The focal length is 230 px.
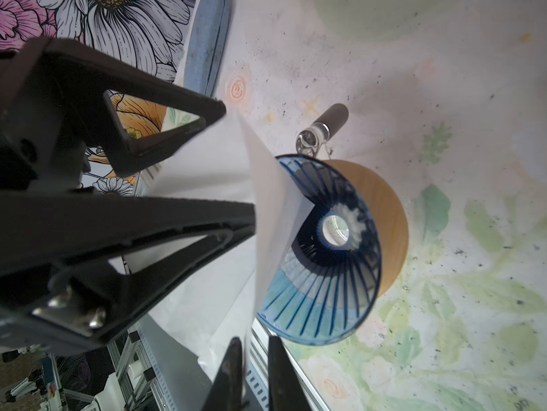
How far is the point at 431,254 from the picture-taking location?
0.781ft

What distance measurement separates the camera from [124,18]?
41.1 cm

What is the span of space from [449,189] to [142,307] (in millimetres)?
261

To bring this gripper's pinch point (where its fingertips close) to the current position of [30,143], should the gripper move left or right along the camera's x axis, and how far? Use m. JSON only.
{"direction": "left", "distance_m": 0.077}

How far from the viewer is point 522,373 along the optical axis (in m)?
0.206

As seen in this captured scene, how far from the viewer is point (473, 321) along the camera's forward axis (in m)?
0.222

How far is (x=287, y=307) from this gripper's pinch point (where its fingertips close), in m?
0.057

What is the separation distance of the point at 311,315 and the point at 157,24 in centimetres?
56.3

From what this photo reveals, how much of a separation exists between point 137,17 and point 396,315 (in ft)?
1.996

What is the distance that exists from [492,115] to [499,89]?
19mm

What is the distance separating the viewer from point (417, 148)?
241 millimetres

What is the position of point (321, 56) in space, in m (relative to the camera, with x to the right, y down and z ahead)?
(0.056, -0.166, 0.291)

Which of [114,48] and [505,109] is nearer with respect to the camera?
[505,109]

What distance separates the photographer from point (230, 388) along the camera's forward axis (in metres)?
0.063

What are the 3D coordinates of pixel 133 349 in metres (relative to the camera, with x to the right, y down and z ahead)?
(-0.466, 0.447, 0.703)

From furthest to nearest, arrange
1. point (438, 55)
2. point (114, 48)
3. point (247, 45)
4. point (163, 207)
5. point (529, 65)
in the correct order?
point (114, 48), point (247, 45), point (438, 55), point (529, 65), point (163, 207)

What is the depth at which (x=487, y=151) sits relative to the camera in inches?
8.38

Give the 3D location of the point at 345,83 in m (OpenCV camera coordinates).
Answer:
(0.080, -0.129, 0.277)

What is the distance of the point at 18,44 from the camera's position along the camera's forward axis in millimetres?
338

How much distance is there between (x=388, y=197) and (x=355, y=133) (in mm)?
148

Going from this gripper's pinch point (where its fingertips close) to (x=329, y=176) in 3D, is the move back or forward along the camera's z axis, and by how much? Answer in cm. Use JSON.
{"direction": "forward", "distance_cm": 2.7}

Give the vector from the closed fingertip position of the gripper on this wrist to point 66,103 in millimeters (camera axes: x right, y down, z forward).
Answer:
(-88, -100, 11)

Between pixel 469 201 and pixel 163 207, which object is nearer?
pixel 163 207

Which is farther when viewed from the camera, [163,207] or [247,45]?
[247,45]

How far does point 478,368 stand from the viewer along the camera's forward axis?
221 millimetres

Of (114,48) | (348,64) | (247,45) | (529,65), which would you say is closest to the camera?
(529,65)

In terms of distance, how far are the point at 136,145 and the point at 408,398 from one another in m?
0.348
